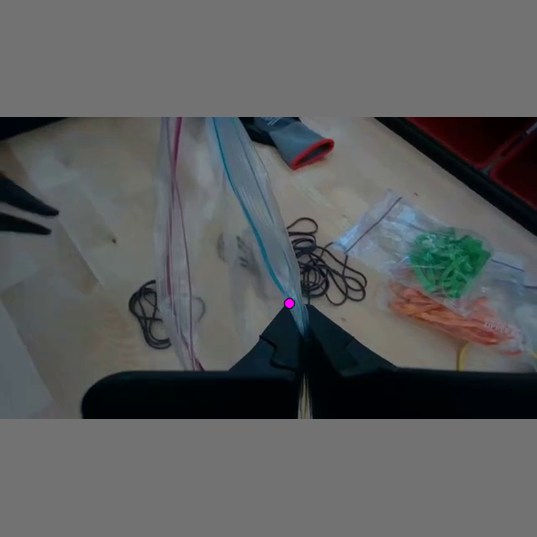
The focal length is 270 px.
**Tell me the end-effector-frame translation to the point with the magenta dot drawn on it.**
Left by 0.4 centimetres, then up by 0.9 centimetres, then back by 0.6 centimetres.

